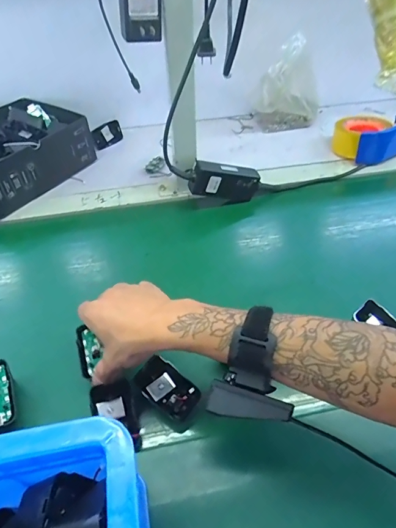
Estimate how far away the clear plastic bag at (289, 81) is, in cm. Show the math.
Endpoints: (296, 32), (296, 128)
True size ≈ 19.8 cm
Apparent size = 128 - 32 = 96 px
Focal length ≈ 370 px
Depth = focal length · true size / apparent size = 370 · 19.8 / 96 = 76.3 cm
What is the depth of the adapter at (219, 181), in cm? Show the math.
Endpoints: (189, 181), (256, 192)
True size ≈ 11.4 cm
Apparent size = √((256 - 189)² + (192 - 181)²) = 68 px
Depth = focal length · true size / apparent size = 370 · 11.4 / 68 = 62.0 cm
